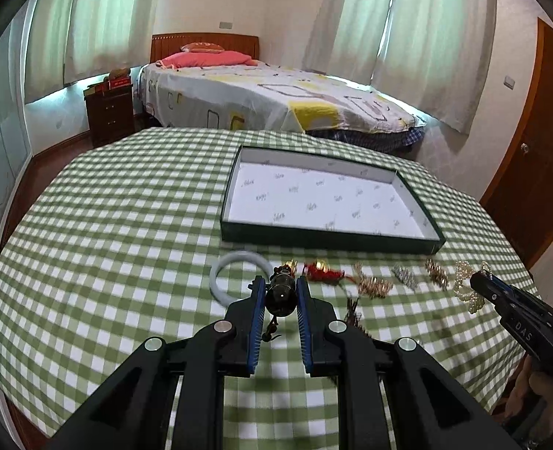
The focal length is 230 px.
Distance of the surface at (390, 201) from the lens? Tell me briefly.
Roughly 390 millimetres from the viewpoint.
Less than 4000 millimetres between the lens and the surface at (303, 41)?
yes
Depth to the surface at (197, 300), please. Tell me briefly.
206 millimetres from the camera.
